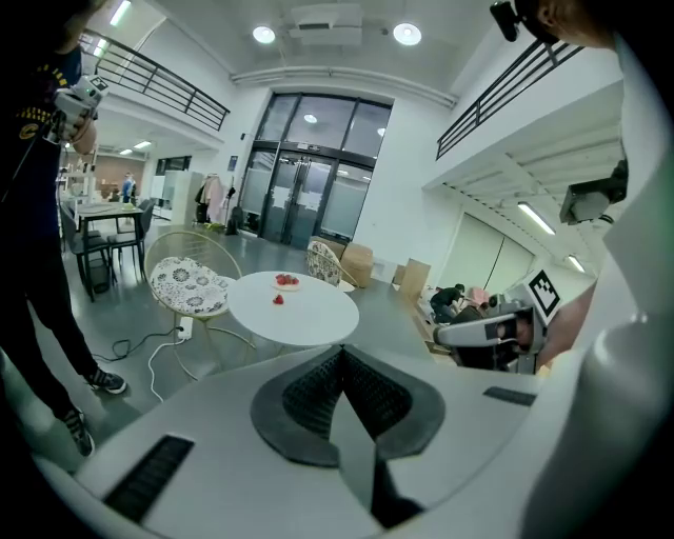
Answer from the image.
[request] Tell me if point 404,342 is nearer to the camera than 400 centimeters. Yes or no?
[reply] Yes.
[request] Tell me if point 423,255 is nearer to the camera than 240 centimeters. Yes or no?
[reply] No.
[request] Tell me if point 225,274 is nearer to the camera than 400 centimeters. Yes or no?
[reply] Yes.
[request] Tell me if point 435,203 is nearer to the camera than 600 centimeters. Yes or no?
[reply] Yes.
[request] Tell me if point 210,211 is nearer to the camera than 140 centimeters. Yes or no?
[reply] No.
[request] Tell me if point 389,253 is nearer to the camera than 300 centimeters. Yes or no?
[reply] No.
